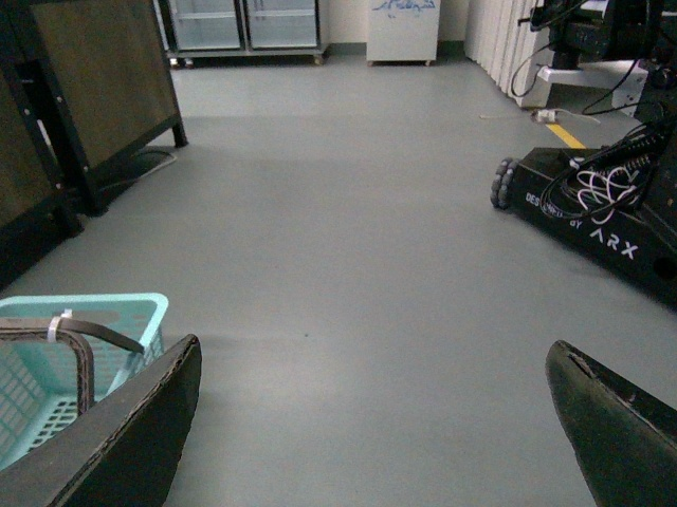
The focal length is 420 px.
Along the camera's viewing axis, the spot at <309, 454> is 0.649 m out.
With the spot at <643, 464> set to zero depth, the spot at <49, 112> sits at 1.096 m.
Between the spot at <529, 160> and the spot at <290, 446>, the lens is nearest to the spot at <290, 446>.
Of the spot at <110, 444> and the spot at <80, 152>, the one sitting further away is the spot at <80, 152>.
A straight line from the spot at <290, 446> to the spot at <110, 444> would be 0.657 m long.
